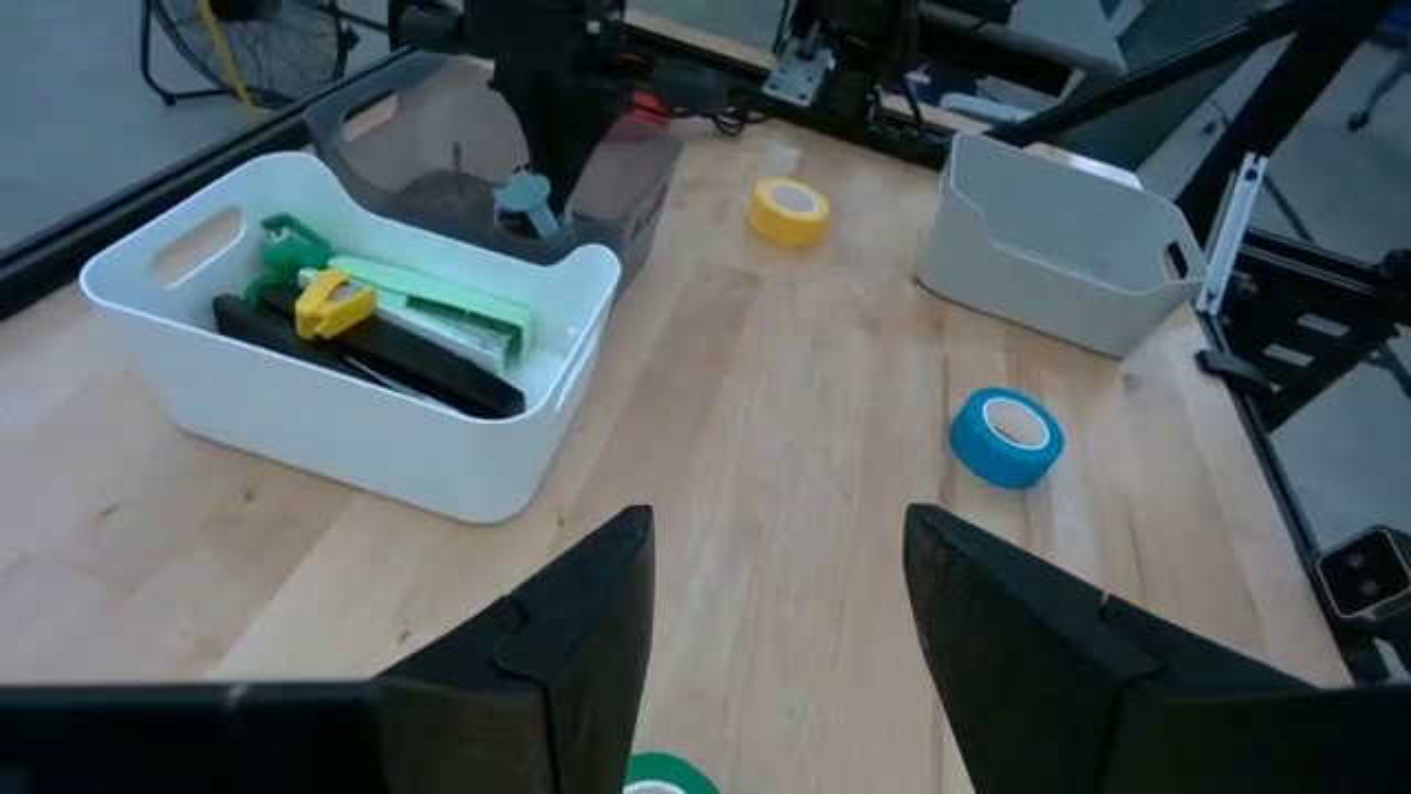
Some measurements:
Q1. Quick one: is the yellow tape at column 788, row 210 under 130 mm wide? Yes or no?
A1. yes

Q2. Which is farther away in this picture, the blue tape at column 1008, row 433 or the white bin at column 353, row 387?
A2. the blue tape

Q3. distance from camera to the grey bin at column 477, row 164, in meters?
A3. approx. 0.526 m

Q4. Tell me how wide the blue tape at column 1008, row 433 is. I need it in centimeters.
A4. approx. 6.1 cm

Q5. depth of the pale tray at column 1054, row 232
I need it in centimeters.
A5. approx. 63.1 cm

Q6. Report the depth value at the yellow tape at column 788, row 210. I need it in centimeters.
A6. approx. 55.2 cm

